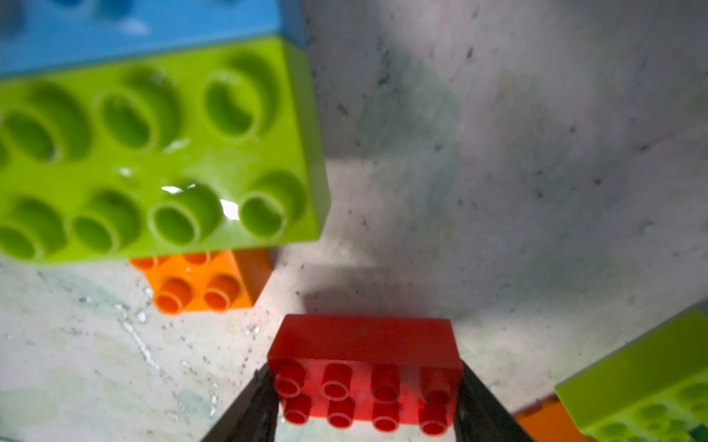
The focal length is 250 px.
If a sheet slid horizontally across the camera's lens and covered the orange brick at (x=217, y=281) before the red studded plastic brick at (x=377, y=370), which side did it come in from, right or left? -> left
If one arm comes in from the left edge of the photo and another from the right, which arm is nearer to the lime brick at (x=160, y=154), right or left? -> left
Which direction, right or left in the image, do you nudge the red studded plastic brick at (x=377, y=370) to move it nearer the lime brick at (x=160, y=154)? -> left
